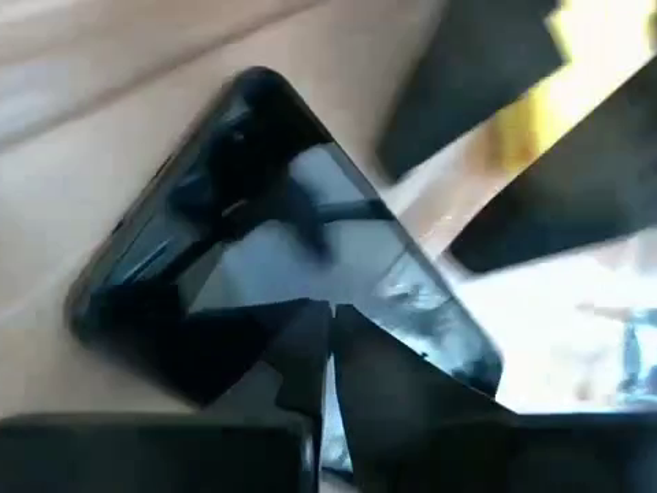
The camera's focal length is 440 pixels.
In this picture, how far from the camera is the surface at (x=66, y=89)? Reply in plain English.
It's 0.088 meters away.
Distance of the smartphone at (x=247, y=218) from the lens? Reply in plain English.
Estimated at 0.120 meters.
What is the distance between the camera and the surface at (x=396, y=65)? Reply in plain English.
Its depth is about 0.163 meters.
